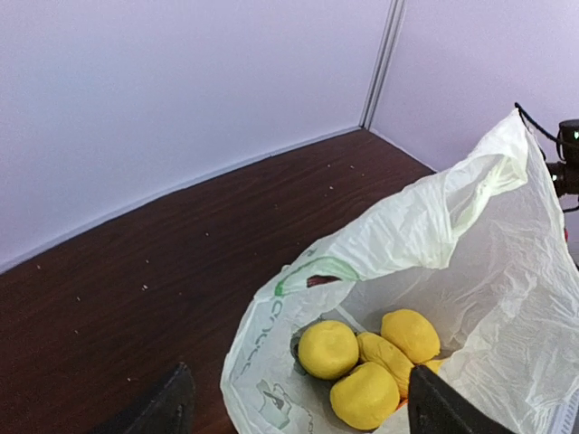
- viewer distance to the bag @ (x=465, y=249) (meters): 0.32
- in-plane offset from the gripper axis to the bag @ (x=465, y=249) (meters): 0.20 to the right, 0.07 down
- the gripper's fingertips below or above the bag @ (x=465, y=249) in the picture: below
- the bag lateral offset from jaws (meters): 0.20 to the right
